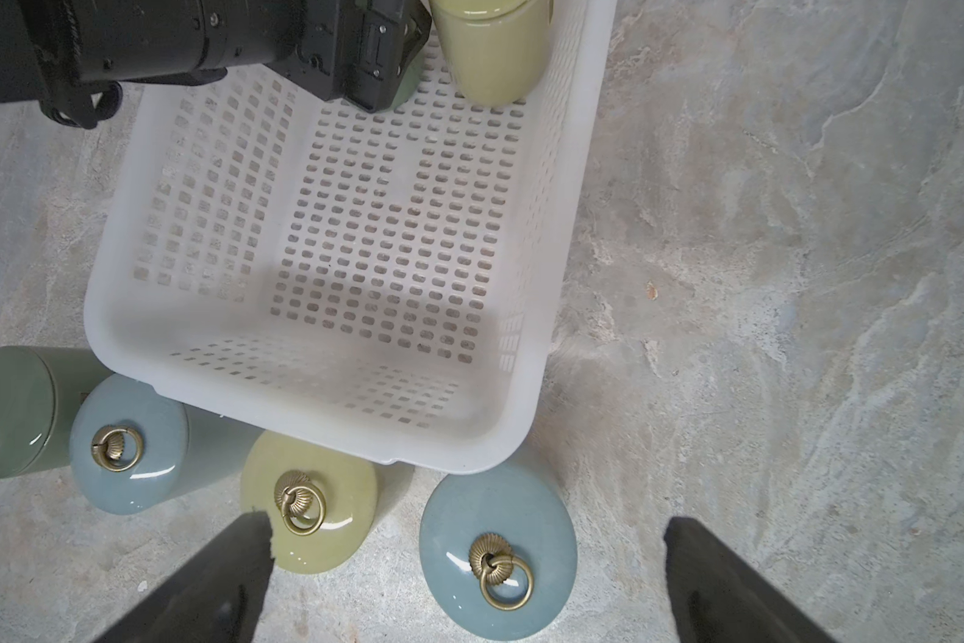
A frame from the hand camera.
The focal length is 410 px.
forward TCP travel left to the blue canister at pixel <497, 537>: 67 millimetres
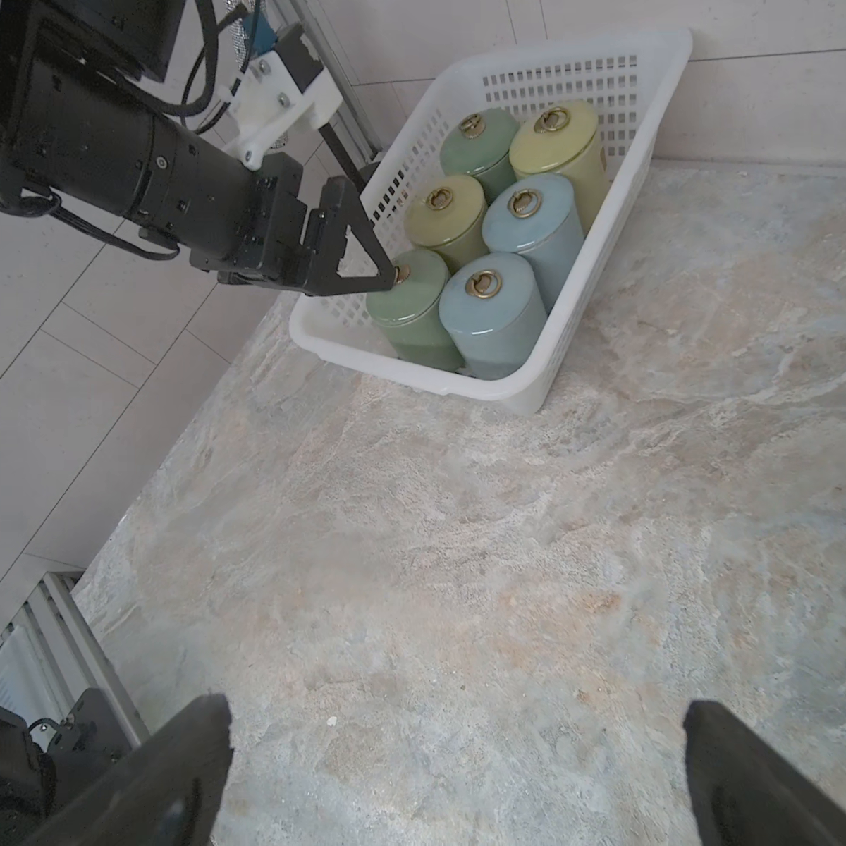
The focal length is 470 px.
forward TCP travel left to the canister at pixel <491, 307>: 321 millimetres
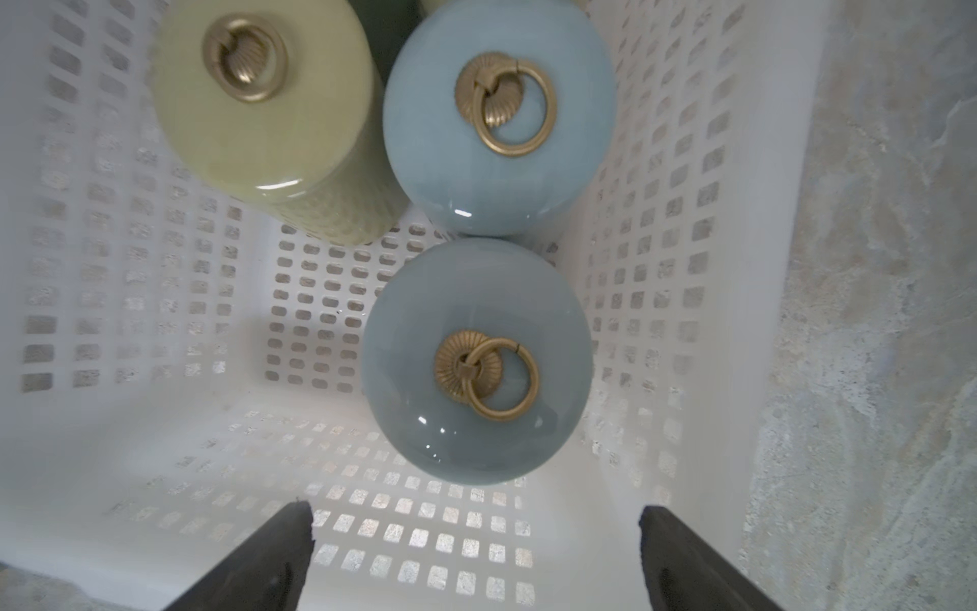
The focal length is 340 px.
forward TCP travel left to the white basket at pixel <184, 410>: 84 millimetres
